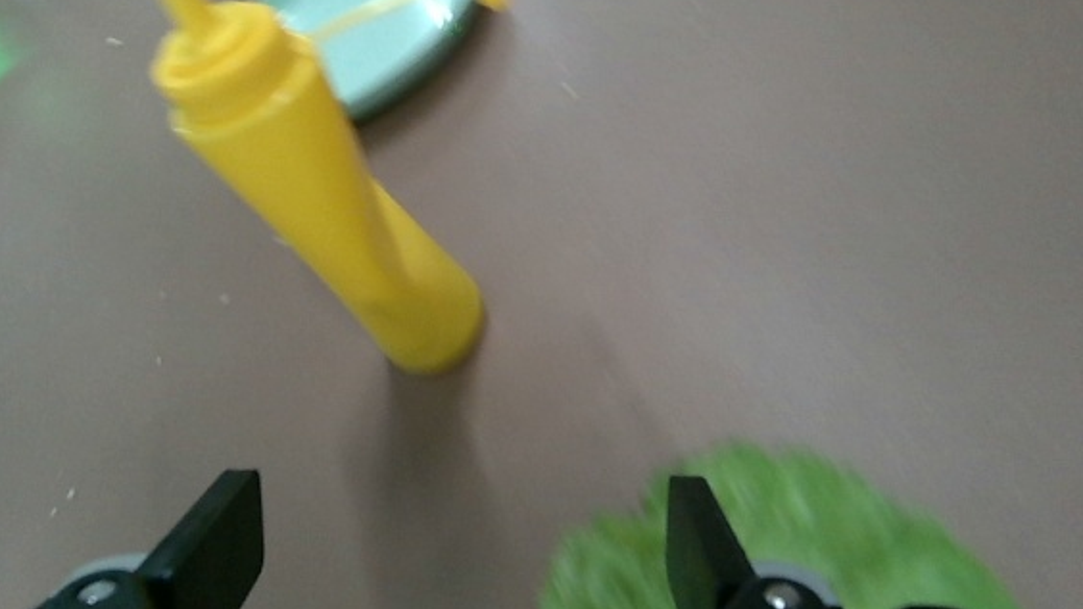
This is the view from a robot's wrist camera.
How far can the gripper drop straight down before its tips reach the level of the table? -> 8.2 centimeters
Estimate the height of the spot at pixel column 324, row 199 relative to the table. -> 9.7 centimeters
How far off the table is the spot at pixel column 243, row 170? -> 11.9 centimeters
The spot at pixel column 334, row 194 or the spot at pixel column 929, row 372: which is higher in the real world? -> the spot at pixel column 334, row 194
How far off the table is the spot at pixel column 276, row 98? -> 13.2 centimeters
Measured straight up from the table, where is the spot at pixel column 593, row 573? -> 2.3 centimeters
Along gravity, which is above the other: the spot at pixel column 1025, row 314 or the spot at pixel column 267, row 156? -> the spot at pixel column 267, row 156
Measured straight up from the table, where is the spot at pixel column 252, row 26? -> 14.8 centimeters
